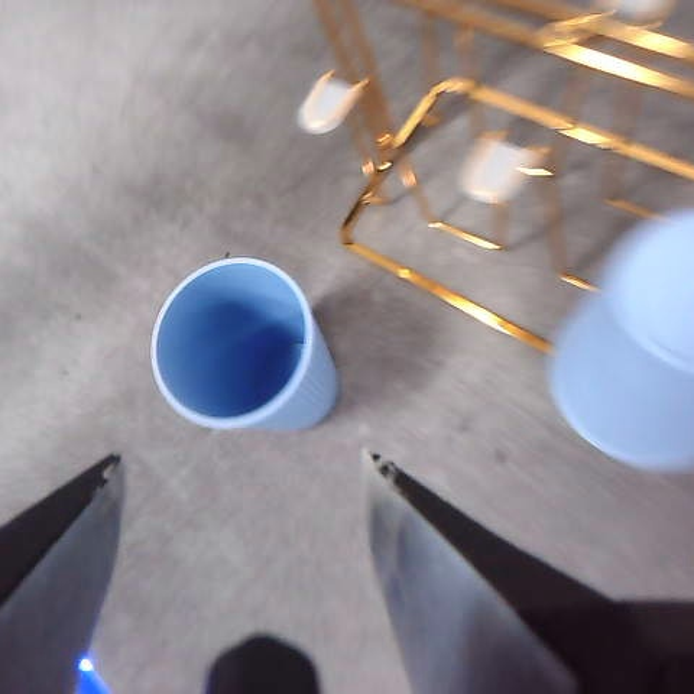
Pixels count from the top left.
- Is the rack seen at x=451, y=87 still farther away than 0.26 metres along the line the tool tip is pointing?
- Yes
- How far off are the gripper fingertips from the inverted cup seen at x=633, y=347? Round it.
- 0.16 metres
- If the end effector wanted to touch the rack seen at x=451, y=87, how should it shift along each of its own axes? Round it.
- Right: 0.13 metres / up: 0.07 metres / forward: 0.35 metres
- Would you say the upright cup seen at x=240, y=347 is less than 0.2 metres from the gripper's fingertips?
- No
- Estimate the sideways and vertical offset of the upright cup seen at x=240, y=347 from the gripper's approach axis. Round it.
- Left: 0.01 metres / down: 0.07 metres
